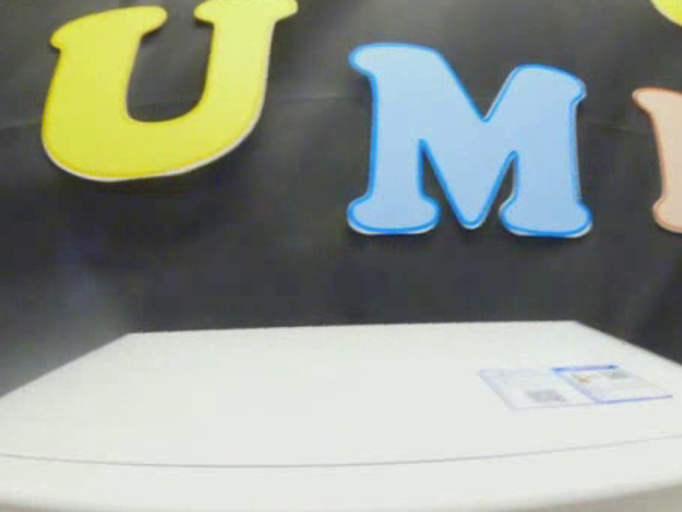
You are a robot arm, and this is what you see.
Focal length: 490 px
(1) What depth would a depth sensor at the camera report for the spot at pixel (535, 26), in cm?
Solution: 62.7
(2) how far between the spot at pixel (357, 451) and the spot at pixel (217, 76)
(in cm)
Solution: 54.5
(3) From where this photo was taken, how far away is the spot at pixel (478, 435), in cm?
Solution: 15.7
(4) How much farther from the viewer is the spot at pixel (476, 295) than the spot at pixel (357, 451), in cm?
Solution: 43.8
